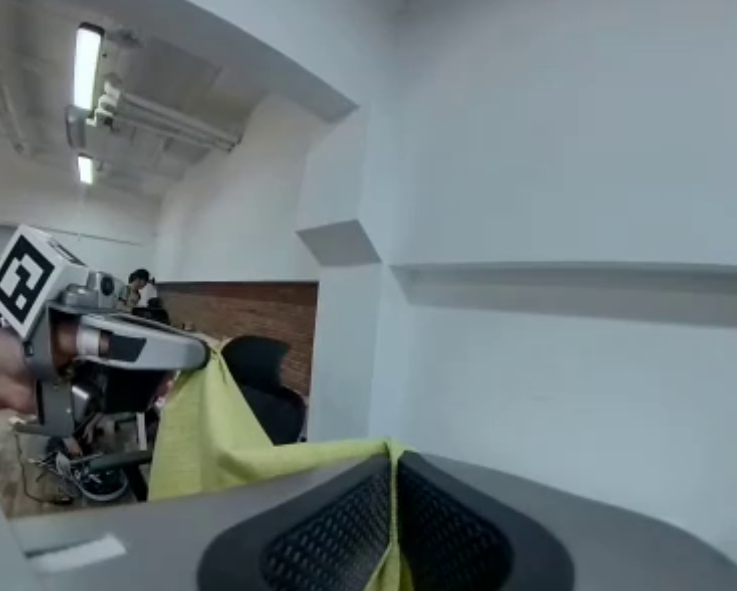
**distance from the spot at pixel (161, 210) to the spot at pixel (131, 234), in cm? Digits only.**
77.3

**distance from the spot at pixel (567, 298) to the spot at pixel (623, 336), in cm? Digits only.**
21.8

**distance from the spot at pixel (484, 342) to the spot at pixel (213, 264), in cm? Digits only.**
261.2

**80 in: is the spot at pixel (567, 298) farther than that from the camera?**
no

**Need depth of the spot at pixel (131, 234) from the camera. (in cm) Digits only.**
535.4

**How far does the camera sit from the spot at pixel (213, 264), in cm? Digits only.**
277.6

